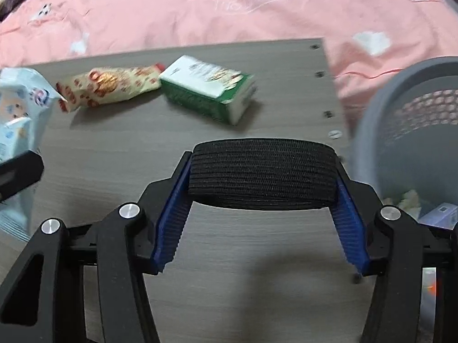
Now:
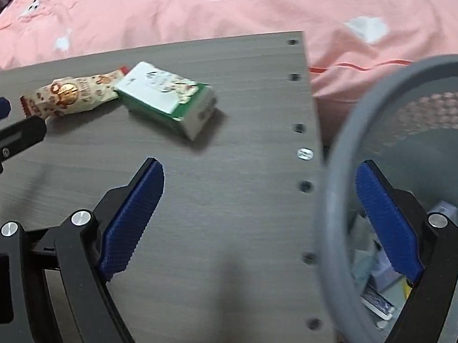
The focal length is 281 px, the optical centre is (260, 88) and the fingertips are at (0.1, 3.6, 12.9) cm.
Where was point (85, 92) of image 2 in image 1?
[125, 82]
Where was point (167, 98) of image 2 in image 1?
[212, 86]
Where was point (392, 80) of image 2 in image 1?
[397, 75]
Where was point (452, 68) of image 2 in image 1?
[449, 67]
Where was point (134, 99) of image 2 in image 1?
[179, 87]
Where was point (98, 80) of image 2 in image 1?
[137, 72]
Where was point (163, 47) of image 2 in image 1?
[194, 49]
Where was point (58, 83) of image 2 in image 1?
[98, 72]
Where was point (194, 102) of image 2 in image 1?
[239, 89]
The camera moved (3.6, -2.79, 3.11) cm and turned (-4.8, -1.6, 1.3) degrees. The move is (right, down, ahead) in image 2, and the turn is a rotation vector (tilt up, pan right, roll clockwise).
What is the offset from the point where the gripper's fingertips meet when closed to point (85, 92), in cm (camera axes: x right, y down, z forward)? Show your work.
Match in image 1: (125, 82)
Lens distortion: too large to triangulate
Estimated depth ≈ 22.2 cm
Right of the camera ≈ -16.0 cm
Down from the camera ≈ 0.4 cm
Offset = (right, down, depth) - fingertips = (-16.0, 0.4, 22.2) - (0.1, 3.6, 12.9) = (-16.1, -3.2, 9.3) cm
Between the fingers? no
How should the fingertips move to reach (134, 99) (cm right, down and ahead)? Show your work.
Match in image 1: (179, 87)
Lens distortion: too large to triangulate
Estimated depth ≈ 20.6 cm
Right of the camera ≈ -9.9 cm
Down from the camera ≈ 0.9 cm
Offset = (right, down, depth) - fingertips = (-9.9, 0.9, 20.6) - (0.1, 3.6, 12.9) = (-10.0, -2.7, 7.7) cm
Between the fingers? no
